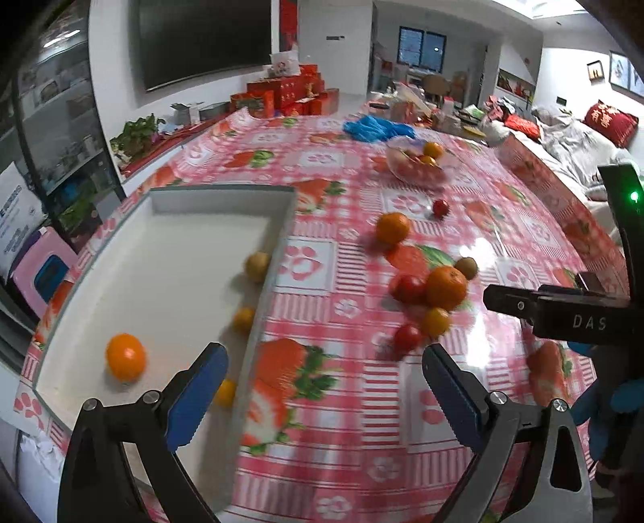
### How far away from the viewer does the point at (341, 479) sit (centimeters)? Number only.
11.5

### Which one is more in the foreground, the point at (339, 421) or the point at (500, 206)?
point at (339, 421)

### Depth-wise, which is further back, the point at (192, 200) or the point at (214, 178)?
point at (214, 178)

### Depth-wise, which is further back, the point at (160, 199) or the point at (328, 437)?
point at (160, 199)

